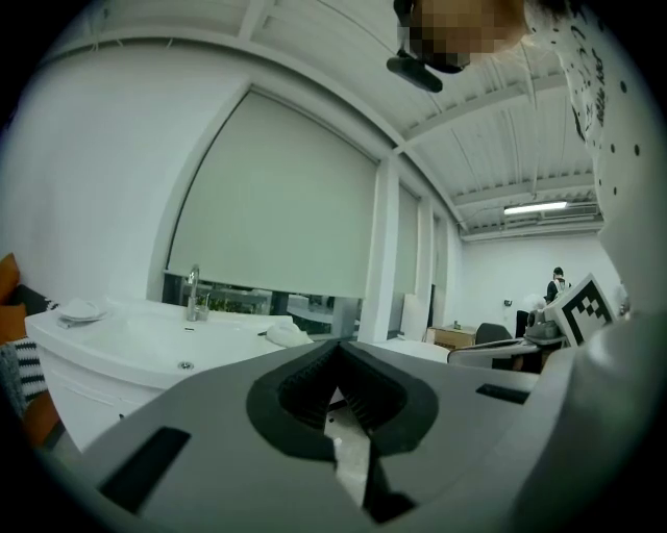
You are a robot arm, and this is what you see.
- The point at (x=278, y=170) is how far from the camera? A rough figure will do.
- ~40 inches
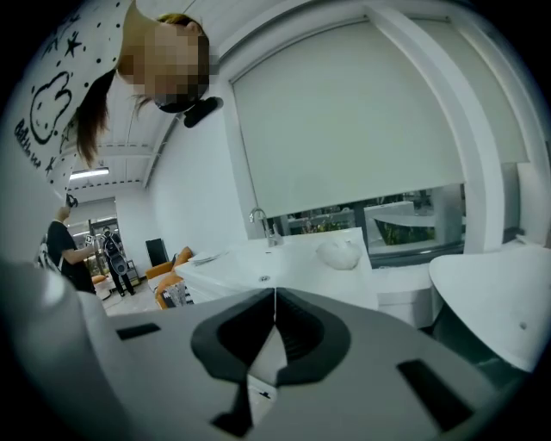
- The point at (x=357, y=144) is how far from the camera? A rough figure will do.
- ~26 inches
